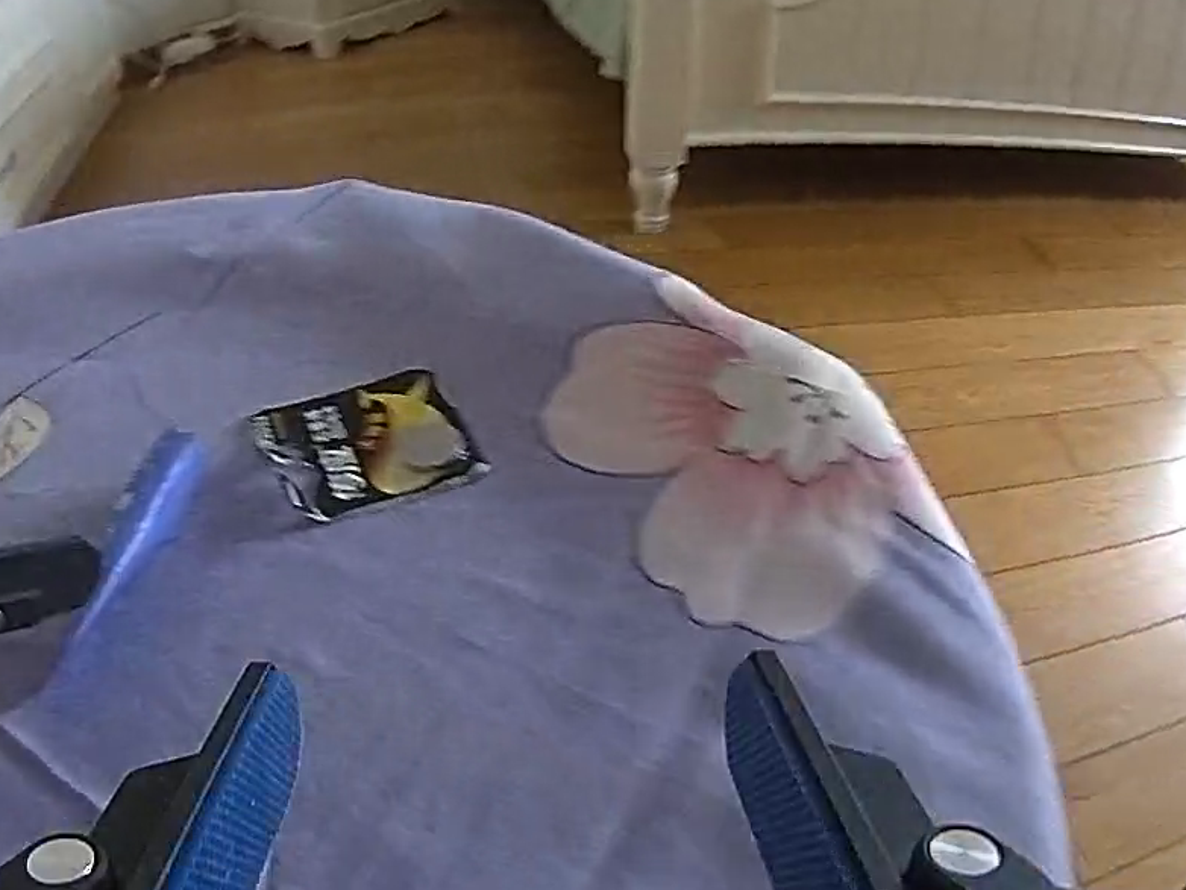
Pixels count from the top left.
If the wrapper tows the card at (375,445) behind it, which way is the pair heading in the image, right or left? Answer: left
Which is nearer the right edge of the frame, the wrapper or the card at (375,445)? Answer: the card
